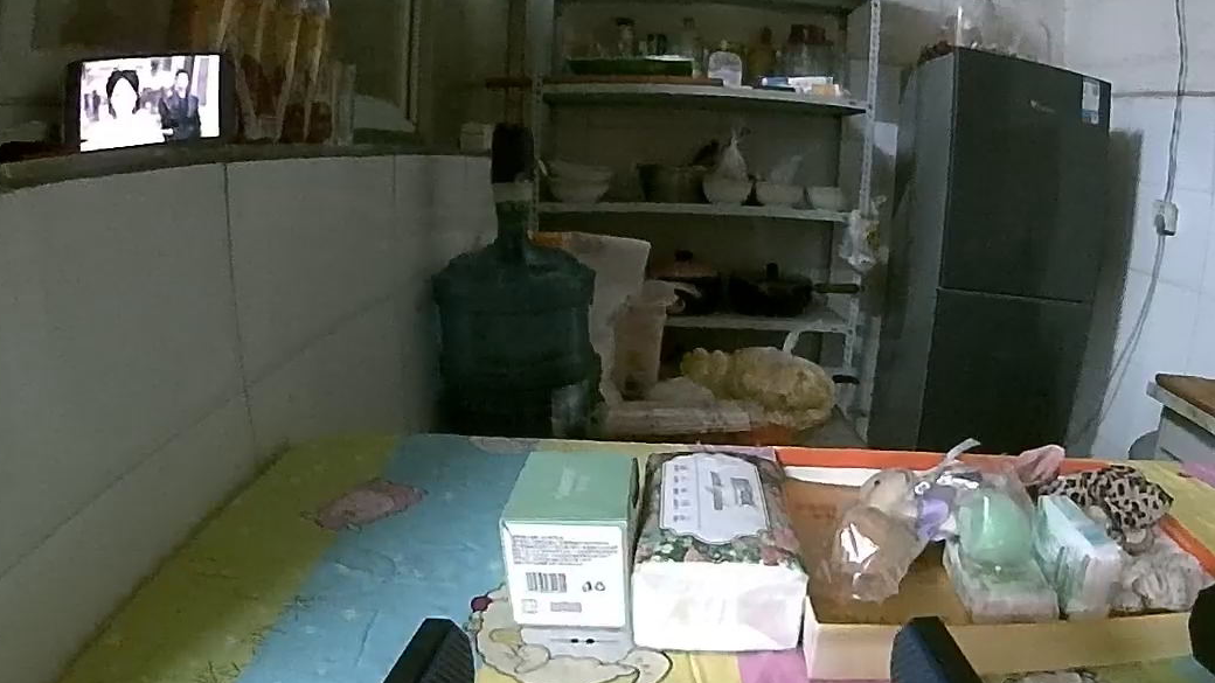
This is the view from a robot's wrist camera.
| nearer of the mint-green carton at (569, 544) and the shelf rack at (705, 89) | mint-green carton |
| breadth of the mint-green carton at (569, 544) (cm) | 6.6 |
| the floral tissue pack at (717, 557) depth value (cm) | 34.3 |
